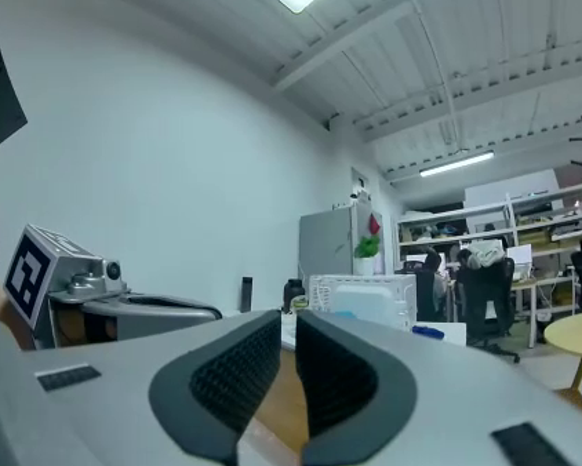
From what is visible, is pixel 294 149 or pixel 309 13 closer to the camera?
pixel 309 13

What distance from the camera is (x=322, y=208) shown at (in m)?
2.020

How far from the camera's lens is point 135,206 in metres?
0.913

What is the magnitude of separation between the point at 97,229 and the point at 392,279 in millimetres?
1325

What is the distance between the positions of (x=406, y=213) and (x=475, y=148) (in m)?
1.857

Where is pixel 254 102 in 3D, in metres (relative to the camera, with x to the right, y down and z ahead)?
(-0.308, -1.080, 1.505)

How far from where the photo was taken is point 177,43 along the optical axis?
3.320 ft

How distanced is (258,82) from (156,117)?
1030 millimetres

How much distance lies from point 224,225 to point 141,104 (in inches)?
35.40

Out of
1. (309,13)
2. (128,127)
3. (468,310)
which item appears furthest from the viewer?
(468,310)

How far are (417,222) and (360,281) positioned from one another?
321.4cm

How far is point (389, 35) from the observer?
3.793 feet

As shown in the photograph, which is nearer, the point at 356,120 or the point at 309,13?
the point at 309,13

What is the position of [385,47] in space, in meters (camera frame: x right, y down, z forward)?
(0.840, -1.582, 1.283)

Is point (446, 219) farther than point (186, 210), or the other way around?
point (446, 219)

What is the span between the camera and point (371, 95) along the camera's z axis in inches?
74.19

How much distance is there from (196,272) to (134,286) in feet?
1.120

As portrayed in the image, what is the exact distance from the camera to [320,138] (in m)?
2.138

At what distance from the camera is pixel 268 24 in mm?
1149

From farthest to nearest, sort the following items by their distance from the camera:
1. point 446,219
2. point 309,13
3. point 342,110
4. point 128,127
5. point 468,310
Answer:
point 446,219 > point 342,110 > point 468,310 > point 309,13 > point 128,127

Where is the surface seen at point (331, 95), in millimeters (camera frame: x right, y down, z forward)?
(452, -1483, 1936)

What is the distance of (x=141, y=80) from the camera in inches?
34.71

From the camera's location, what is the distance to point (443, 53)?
119.4 cm
